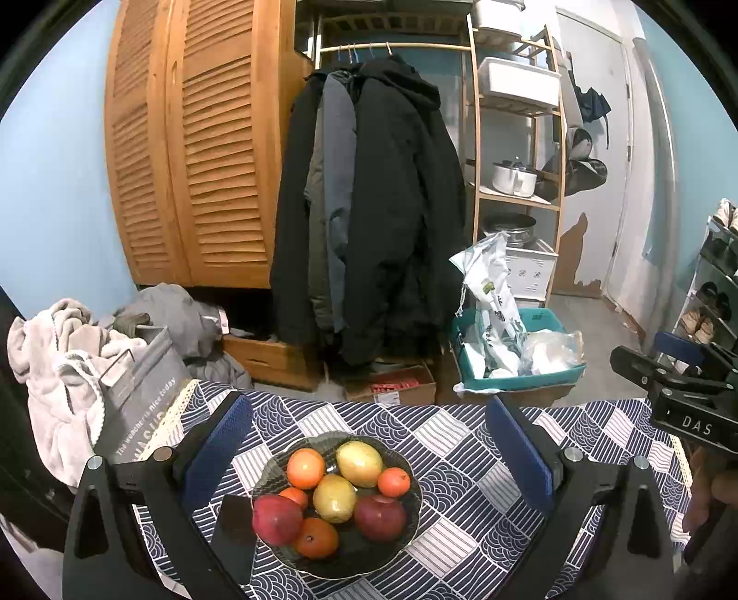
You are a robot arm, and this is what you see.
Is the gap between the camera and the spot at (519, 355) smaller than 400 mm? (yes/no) No
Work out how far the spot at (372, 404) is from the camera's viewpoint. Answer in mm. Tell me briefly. About 509 mm.
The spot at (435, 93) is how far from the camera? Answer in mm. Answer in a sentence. It's roughly 568 mm from the lens.
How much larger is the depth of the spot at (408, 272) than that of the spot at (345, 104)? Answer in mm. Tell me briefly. 201 mm more distance.
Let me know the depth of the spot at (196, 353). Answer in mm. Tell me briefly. Estimated at 740 mm.
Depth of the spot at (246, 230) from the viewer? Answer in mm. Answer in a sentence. Its depth is about 699 mm.
